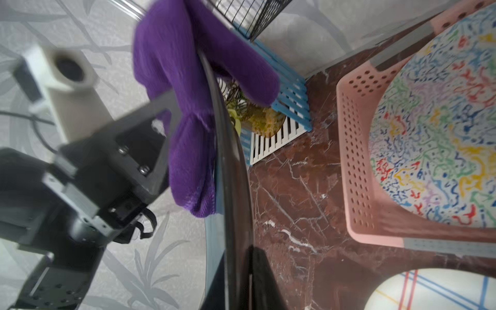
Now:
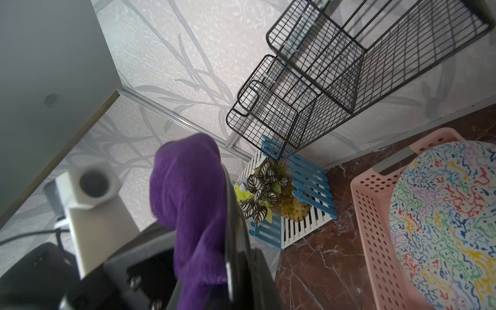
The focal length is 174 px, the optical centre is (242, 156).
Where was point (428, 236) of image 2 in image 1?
[416, 137]
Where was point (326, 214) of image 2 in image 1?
[300, 126]
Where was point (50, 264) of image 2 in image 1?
moved
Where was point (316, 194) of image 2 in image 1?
[291, 103]
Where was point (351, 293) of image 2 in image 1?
[315, 198]
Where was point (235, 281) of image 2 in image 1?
on the gripper
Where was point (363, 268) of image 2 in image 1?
[331, 176]
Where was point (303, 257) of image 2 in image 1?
[271, 171]
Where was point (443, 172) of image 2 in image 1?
[466, 54]
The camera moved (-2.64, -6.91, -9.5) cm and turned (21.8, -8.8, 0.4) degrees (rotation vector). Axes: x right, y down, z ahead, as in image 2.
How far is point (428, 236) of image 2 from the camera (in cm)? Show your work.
In image 1: (416, 137)
Lens distortion: small, but non-square pixels can throw off triangulation
Estimated depth ≈ 31.4 cm
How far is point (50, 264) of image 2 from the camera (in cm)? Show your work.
In image 1: it moved, so can't triangulate
Estimated depth ≈ 15.9 cm
